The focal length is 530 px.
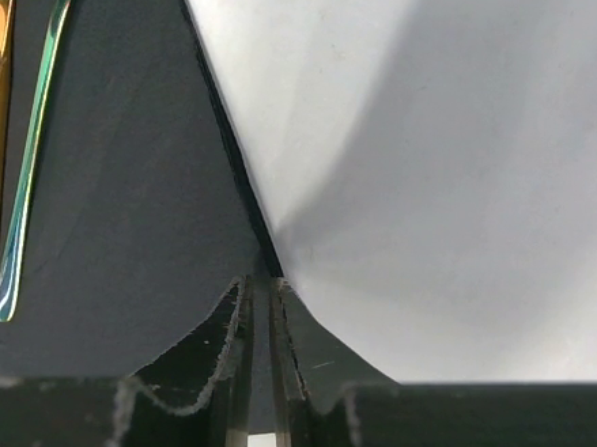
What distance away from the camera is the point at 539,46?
0.395 feet

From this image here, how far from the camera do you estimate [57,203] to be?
18.3cm

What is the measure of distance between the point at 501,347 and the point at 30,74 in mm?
166

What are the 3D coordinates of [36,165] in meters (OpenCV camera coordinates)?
(-0.092, -0.020, 0.179)

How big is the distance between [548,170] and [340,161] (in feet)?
0.17

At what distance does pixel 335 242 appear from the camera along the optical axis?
0.507ft

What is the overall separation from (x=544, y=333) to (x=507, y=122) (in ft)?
0.19

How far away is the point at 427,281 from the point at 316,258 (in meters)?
0.03

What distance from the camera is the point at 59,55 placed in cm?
16.0

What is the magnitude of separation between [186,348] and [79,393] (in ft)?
0.20

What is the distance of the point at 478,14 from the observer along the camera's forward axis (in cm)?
12.2

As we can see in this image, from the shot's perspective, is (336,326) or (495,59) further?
(336,326)

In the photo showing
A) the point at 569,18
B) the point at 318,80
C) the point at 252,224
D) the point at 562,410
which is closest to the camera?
the point at 562,410

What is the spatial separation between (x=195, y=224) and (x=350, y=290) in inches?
2.06

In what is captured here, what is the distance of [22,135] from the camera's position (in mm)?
176

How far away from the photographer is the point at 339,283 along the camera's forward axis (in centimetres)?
15.9

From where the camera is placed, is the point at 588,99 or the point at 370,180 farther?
the point at 370,180

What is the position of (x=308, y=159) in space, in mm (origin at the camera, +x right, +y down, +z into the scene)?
(2, -18, 148)

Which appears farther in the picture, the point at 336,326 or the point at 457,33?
the point at 336,326

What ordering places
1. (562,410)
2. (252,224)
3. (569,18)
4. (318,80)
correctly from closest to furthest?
(562,410), (569,18), (318,80), (252,224)

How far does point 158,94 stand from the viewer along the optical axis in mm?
154

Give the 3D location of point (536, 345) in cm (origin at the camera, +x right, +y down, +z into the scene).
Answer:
(6.4, 3.3, 14.7)

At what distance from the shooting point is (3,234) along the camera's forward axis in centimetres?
19.7
